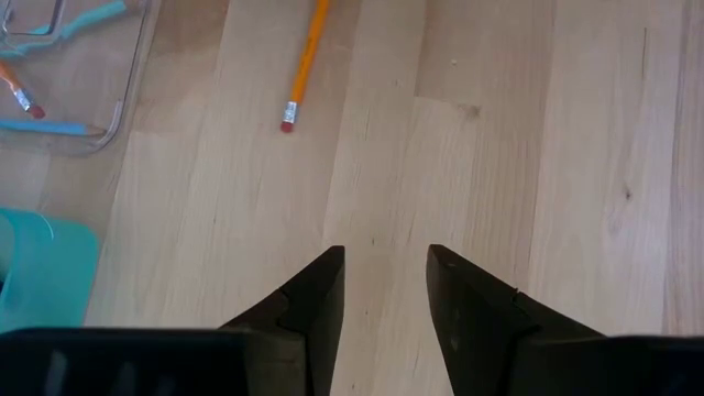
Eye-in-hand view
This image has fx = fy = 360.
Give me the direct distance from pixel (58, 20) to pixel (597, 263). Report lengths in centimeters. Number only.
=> 40.6
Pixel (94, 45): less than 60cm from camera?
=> Yes
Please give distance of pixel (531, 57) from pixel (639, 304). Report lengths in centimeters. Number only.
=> 18.4
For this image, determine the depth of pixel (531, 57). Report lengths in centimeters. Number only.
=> 25.3
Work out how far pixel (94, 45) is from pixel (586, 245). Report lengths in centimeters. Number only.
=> 36.5
